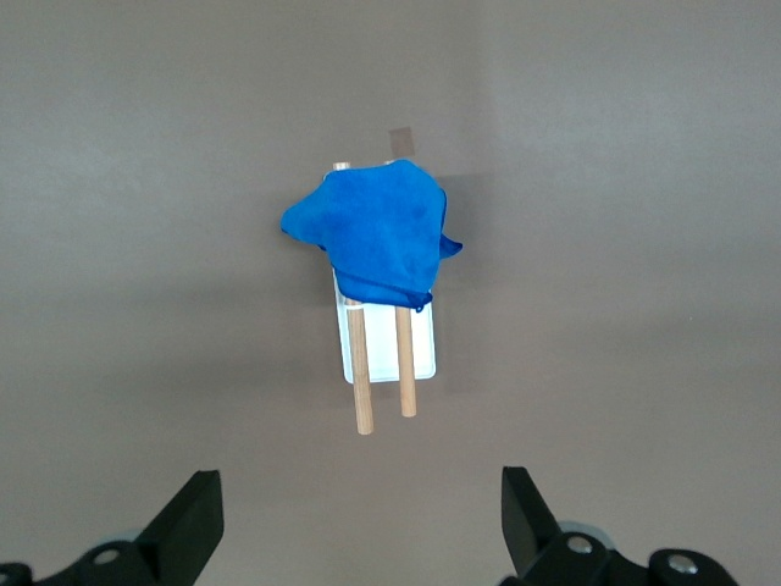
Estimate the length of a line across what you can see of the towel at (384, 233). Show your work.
Physical size ≈ 13.0 cm
Opposite edges: (328, 174), (433, 283)
Apparent size = √((433 − 328)² + (283 − 174)²) = 151 px
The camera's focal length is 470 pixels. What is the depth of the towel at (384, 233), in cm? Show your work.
Depth = focal length × physical size / apparent size = 470 × 13.0 / 151 = 40.5 cm
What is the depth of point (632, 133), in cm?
49.9
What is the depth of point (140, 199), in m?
0.513
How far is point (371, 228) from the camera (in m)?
0.381
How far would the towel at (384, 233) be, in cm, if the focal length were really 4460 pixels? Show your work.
Depth = focal length × physical size / apparent size = 4460 × 13.0 / 151 = 384.0 cm
